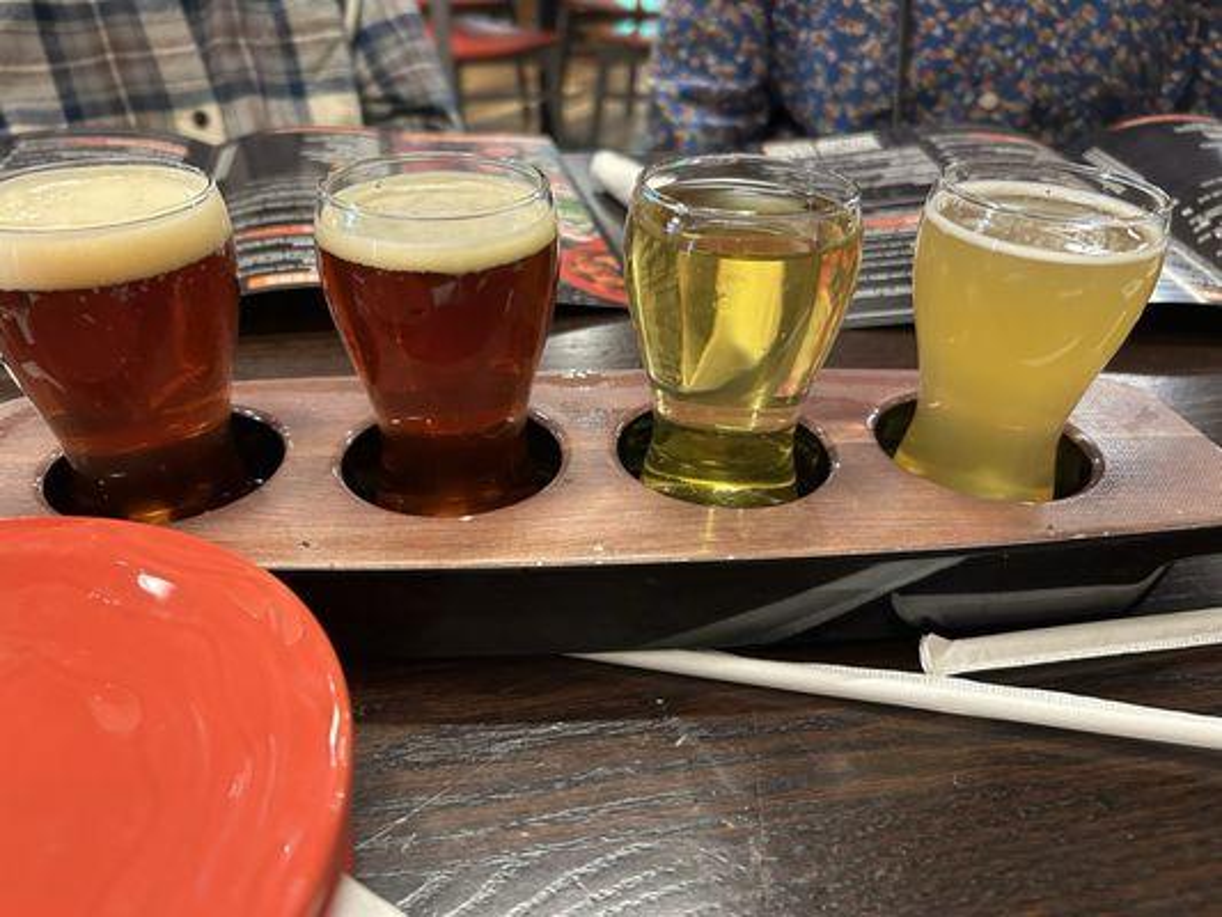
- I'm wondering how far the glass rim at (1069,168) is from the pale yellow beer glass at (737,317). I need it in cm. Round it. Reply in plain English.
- Best guess: 10 centimetres.
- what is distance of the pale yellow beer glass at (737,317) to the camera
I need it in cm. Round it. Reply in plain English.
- Close to 41 centimetres.
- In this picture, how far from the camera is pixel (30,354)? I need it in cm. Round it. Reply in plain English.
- It's roughly 39 centimetres from the lens.
